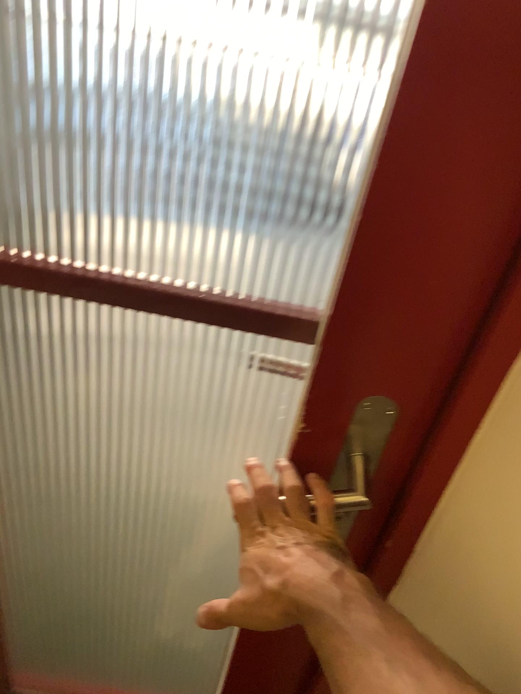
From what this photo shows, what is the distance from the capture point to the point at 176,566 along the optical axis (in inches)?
58.1

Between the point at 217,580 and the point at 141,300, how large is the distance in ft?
2.70

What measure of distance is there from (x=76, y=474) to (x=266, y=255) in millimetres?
972

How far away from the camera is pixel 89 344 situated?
2.25 meters

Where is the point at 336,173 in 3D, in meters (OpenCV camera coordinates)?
(0.13, -0.31, 1.04)

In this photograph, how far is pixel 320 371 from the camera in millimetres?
519

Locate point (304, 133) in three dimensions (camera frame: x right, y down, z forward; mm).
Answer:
(75, -375, 1026)

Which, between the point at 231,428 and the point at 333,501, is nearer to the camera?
the point at 333,501

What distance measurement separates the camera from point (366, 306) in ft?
1.55

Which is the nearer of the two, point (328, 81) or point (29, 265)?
point (29, 265)

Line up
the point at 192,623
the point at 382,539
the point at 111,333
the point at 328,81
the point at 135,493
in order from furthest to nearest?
the point at 111,333, the point at 135,493, the point at 192,623, the point at 328,81, the point at 382,539

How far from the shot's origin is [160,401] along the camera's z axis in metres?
2.06

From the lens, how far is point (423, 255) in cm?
44

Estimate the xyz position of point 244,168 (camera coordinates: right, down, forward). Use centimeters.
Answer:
(-3, -35, 115)

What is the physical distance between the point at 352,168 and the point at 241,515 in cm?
71

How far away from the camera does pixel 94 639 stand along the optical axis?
137 centimetres

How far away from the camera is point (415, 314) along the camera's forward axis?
1.55ft

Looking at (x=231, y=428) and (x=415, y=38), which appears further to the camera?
(x=231, y=428)

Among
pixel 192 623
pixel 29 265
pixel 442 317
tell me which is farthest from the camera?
pixel 192 623

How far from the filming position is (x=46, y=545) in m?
1.55

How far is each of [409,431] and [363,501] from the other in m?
0.08

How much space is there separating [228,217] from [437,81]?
90 centimetres

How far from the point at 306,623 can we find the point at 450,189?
0.32m
